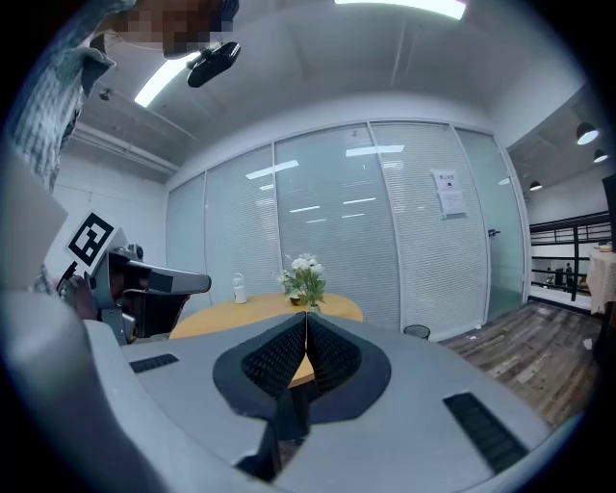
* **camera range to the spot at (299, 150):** 1.41 m.
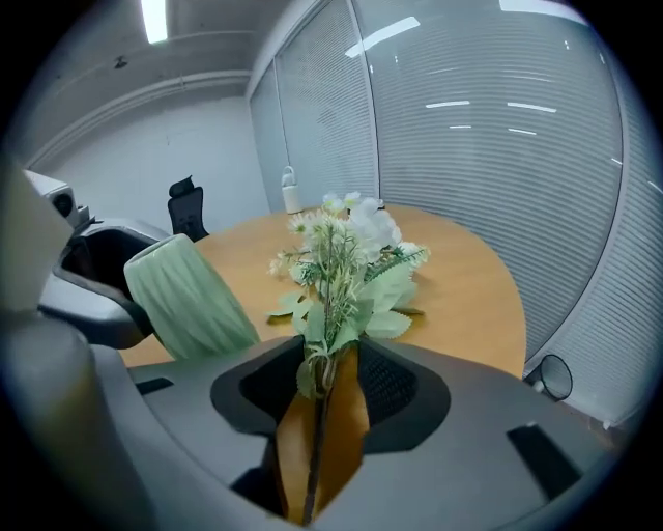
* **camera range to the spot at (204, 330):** 0.07 m.
